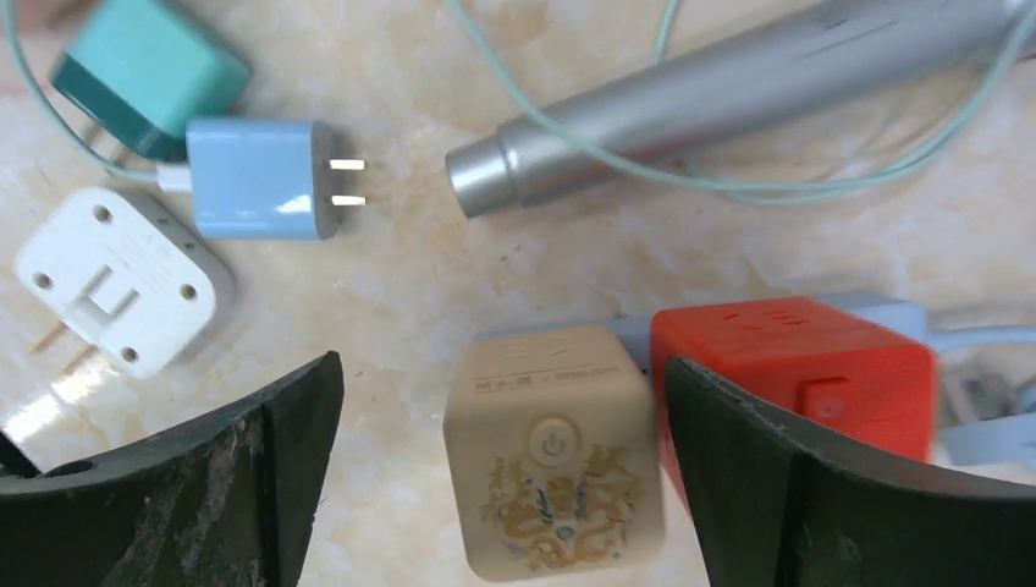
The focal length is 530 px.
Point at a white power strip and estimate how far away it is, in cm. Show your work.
Pixel: (134, 286)
Edge pixels: (44, 224), (178, 353)
Size in pixels = sqrt((178 - 44)^2 + (353 - 224)^2) = 186 px
Physical size ≈ 6.5 cm
Distance = focal length * physical size / size in pixels = 530 * 6.5 / 186 = 18.5 cm
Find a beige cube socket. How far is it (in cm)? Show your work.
Pixel: (549, 427)
Edge pixels: (449, 466), (656, 439)
Size in pixels = sqrt((656 - 449)^2 + (466 - 439)^2) = 209 px
Physical size ≈ 5.4 cm
Distance = focal length * physical size / size in pixels = 530 * 5.4 / 209 = 13.7 cm
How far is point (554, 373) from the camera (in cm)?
14.6
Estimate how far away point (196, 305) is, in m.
0.20
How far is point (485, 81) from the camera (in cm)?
19.8
